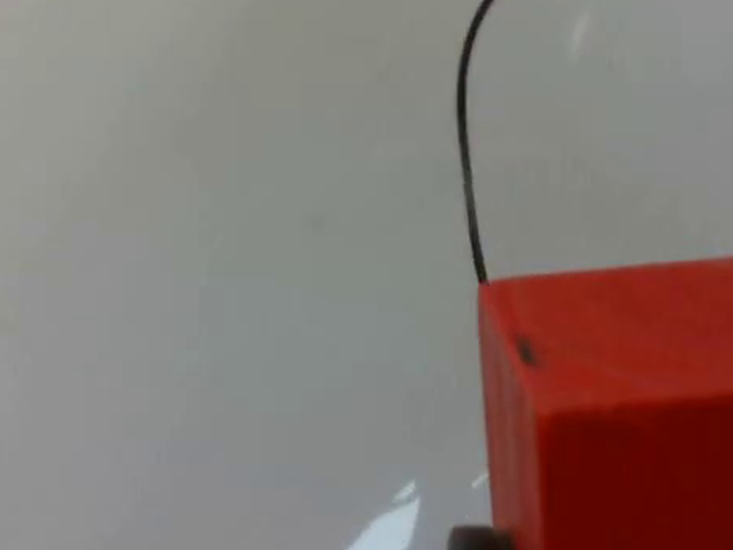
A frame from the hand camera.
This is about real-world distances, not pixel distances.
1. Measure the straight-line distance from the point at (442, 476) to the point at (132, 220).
9.2 cm
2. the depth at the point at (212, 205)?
21.9 cm
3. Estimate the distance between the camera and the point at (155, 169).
21.9 cm
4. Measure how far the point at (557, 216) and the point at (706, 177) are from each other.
3.3 cm
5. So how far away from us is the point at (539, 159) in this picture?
21.5 cm
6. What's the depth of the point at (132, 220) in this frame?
22.0 cm
